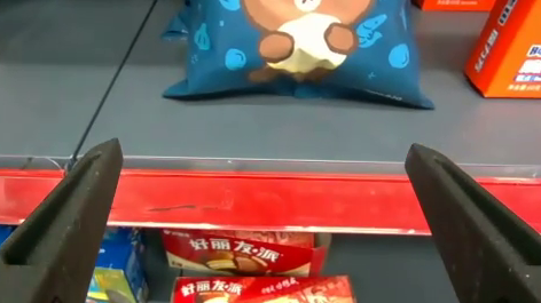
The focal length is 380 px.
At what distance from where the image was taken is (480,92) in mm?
315

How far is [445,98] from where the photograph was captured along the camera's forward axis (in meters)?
0.306

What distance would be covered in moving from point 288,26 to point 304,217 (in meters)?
0.124

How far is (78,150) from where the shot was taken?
0.818 feet

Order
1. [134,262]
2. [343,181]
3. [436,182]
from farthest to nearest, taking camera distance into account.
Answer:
[134,262] → [343,181] → [436,182]

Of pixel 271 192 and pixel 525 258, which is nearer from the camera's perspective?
pixel 525 258

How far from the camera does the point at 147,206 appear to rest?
244 mm

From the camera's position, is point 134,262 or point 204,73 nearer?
point 204,73

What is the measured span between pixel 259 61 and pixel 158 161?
0.095m

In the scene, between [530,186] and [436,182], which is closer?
[436,182]

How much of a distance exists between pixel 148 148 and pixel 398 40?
0.182 m

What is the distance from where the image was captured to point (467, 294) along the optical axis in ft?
0.310

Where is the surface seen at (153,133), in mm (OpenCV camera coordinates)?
(-84, -13, 263)

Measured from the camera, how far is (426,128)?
27.6 centimetres

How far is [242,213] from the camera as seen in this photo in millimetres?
247

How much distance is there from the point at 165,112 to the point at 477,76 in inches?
9.74

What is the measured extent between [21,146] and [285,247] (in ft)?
1.339

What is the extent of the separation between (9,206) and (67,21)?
0.811 feet

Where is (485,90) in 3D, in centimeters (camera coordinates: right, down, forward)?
(16.5, -4.7, 30.4)

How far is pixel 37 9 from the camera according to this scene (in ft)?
1.393

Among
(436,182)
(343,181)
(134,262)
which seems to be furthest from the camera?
(134,262)

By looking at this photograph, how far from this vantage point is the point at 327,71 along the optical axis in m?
0.258

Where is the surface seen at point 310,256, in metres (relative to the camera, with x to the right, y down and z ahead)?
(0.060, 0.162, 0.577)
